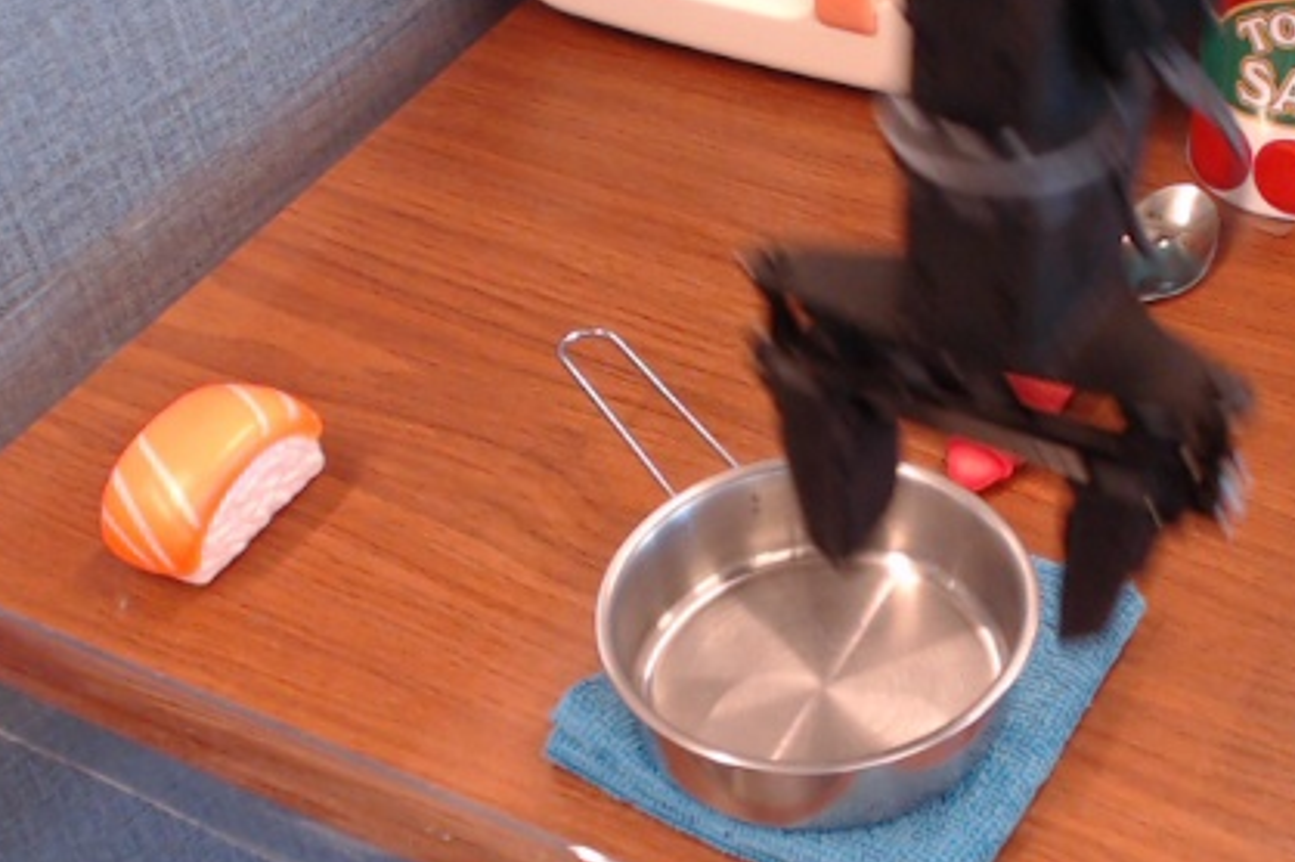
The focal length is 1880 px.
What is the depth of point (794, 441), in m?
0.374
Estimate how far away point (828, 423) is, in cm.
36.6
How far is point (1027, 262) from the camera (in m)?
0.322
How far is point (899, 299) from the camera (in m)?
0.342
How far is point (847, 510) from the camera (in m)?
0.386
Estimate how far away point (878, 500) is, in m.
0.400
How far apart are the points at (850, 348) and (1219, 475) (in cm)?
7.7
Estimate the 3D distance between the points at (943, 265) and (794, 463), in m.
0.065
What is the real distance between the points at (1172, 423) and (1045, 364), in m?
0.026
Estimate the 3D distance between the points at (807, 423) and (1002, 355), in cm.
4.9
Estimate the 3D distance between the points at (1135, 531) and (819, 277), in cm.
7.7
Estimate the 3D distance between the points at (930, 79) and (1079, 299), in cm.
5.8
